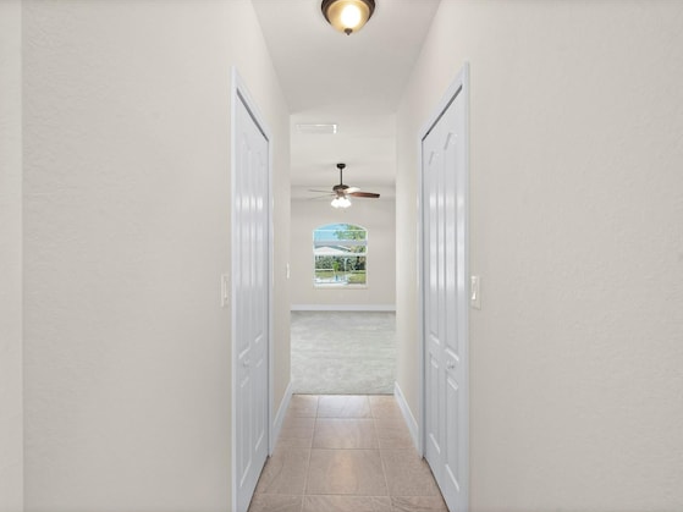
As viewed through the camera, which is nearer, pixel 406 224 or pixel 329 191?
pixel 406 224

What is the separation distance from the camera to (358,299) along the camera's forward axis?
31.9 ft

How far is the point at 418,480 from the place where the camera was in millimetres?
2334

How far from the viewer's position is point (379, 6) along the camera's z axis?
2151 millimetres

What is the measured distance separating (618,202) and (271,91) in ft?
8.06

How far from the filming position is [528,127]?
1.16 m

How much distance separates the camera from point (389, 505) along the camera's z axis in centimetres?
211

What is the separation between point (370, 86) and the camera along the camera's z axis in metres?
3.17

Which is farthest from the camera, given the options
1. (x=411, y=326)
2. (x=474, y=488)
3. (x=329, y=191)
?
(x=329, y=191)

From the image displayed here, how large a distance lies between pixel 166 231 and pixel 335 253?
874 cm

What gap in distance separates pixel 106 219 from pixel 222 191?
0.81 m

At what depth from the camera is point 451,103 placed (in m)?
1.94

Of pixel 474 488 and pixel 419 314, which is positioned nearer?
pixel 474 488

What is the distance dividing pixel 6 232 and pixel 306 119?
12.0 ft

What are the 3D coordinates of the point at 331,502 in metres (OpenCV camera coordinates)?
(-0.05, 1.32, 2.12)

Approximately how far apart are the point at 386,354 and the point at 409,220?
2.85 metres

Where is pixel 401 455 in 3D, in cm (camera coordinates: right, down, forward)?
(39, 132, 264)

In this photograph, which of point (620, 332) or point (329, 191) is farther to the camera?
point (329, 191)

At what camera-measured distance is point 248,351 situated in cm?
207

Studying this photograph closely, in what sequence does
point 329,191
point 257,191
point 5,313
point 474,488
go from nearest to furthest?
1. point 5,313
2. point 474,488
3. point 257,191
4. point 329,191

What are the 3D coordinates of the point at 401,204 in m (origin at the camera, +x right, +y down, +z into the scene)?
(0.51, -0.44, 3.42)

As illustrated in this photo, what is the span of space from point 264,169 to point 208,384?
59.0 inches

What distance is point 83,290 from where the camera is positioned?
750 mm
